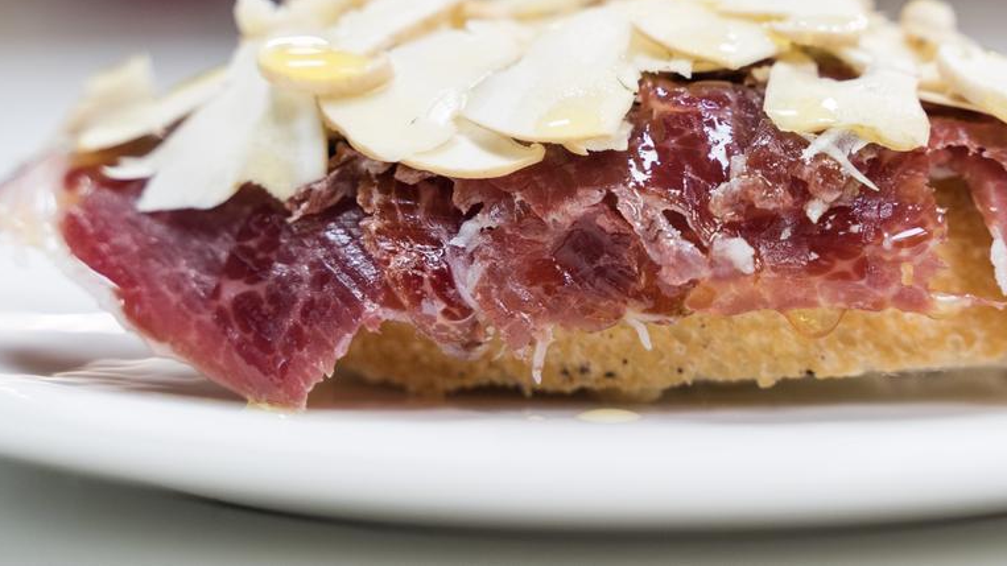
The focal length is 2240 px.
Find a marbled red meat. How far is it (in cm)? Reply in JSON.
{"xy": [590, 244], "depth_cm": 18.1}
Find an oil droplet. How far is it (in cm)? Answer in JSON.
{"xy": [321, 67], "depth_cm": 18.5}
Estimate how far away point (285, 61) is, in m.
0.185
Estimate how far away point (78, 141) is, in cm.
19.8
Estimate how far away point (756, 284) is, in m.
0.180
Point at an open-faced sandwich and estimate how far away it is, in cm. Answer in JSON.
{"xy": [606, 197], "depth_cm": 17.9}
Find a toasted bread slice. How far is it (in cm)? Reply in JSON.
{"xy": [821, 342], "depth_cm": 18.4}
